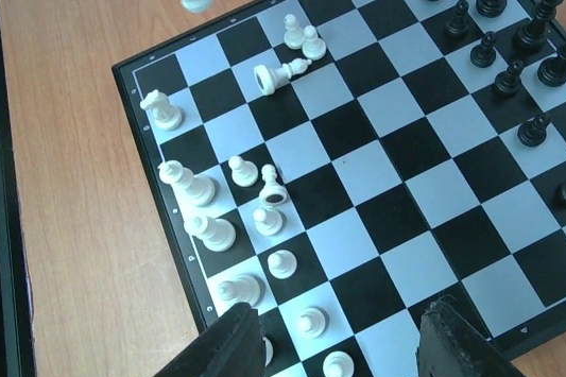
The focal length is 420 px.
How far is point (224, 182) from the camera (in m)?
0.257
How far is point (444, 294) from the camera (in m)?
0.224
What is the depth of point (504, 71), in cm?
25.3
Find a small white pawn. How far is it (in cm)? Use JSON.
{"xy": [314, 48], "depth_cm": 27.3}
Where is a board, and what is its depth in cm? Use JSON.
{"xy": [421, 202], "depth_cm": 24.0}
